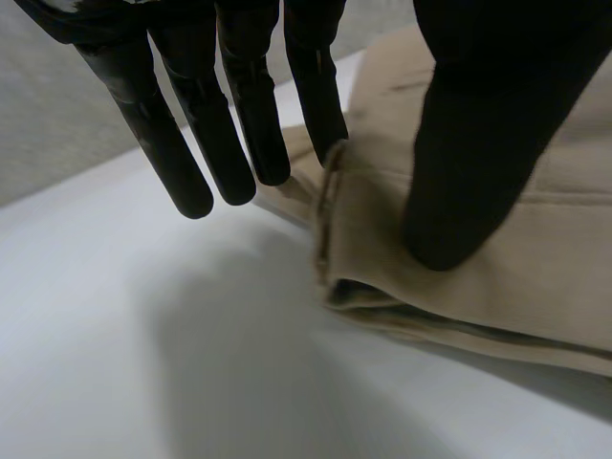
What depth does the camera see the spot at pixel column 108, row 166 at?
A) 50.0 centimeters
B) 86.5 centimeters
A
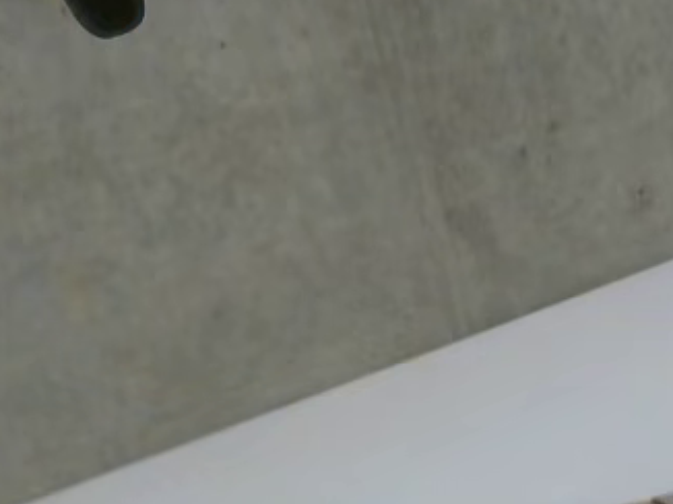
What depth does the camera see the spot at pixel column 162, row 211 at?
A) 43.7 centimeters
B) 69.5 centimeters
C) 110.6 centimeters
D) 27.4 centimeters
B
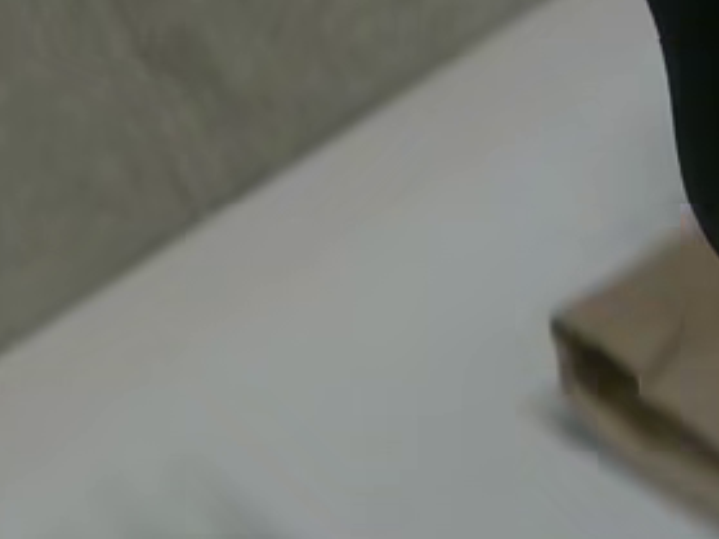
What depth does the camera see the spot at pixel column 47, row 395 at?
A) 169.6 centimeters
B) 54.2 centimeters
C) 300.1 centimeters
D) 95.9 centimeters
B
